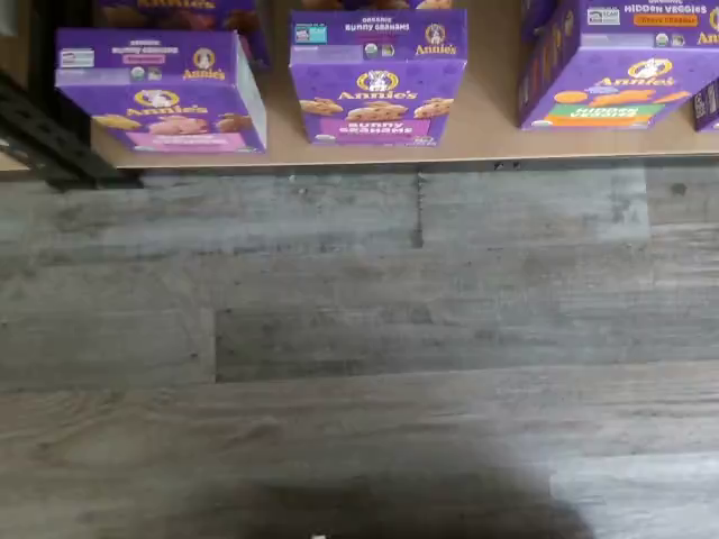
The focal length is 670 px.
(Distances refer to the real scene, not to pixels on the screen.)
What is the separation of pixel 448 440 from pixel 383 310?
0.16 m

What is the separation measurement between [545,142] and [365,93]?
23.9cm

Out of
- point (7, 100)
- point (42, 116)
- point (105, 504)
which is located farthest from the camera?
point (105, 504)

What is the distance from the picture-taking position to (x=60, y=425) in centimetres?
75.5

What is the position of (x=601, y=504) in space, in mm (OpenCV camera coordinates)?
(254, 243, 745)

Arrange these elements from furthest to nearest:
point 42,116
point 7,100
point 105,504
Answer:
point 105,504 > point 42,116 > point 7,100

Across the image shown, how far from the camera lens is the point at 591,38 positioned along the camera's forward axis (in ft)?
1.74

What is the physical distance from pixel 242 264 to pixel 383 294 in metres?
0.17

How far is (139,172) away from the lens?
2.558 ft

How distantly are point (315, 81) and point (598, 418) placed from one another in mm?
478

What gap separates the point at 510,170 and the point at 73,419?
0.57 m

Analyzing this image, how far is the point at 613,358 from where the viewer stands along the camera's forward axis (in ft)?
2.51

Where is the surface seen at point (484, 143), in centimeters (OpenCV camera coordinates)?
(12.4, -14.8, 72.6)

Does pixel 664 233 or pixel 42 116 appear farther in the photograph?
pixel 664 233

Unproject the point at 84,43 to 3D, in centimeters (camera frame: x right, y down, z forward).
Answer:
(-21.9, -18.3, 52.5)

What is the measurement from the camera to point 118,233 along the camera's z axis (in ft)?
2.58

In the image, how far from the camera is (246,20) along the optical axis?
61.9 centimetres

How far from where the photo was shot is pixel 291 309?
771mm

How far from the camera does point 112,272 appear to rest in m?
0.78

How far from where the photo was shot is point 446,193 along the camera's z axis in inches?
31.13

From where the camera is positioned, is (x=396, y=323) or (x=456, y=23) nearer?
(x=456, y=23)

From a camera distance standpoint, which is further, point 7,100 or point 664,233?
point 664,233

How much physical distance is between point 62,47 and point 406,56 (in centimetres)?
26.5
